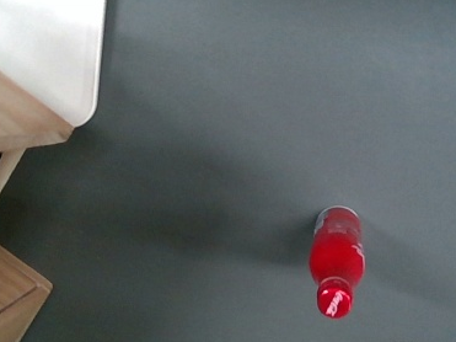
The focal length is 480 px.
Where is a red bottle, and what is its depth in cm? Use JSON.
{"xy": [337, 261], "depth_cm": 41.4}
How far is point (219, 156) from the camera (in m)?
0.55
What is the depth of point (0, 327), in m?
0.53
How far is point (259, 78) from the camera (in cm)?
52.4
